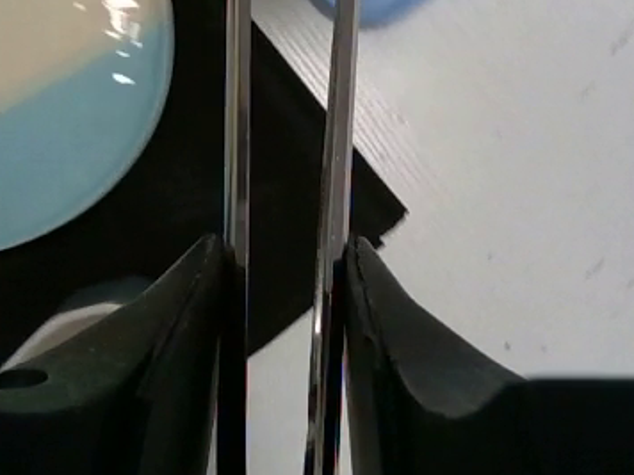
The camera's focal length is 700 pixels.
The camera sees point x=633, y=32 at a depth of 16 inches.
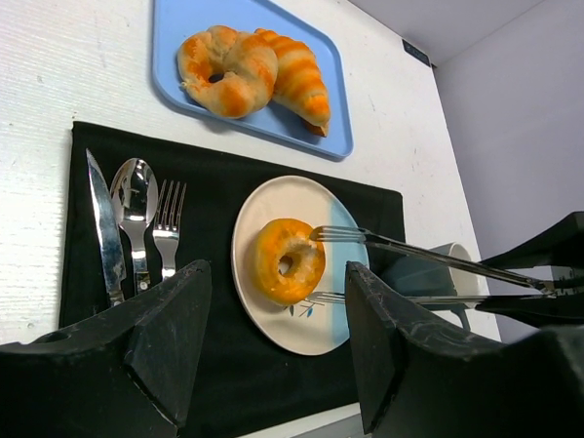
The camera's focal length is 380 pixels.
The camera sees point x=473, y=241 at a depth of 31 inches.
